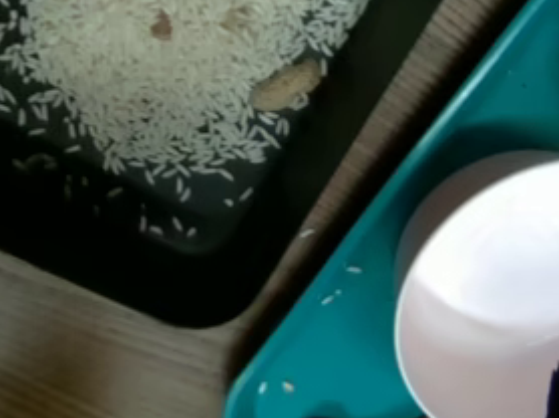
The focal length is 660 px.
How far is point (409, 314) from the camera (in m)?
0.24
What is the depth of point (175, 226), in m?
0.26
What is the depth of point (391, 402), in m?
0.29
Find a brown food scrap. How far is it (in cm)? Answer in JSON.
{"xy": [298, 79], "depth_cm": 24.0}
